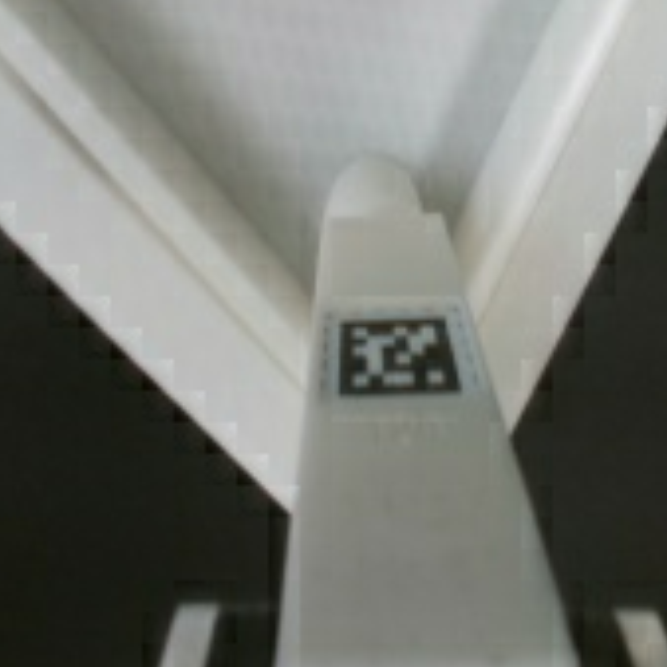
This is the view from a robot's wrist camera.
Of the tabletop at pixel 238,5 and the tagged leg at pixel 404,440, the camera is closer to the tagged leg.
In camera coordinates, the spot at 566,526 has a depth of 22 cm.
Measured in 3D, the distance from the spot at 49,353 to the tagged leg at pixel 404,440 is 15 cm.
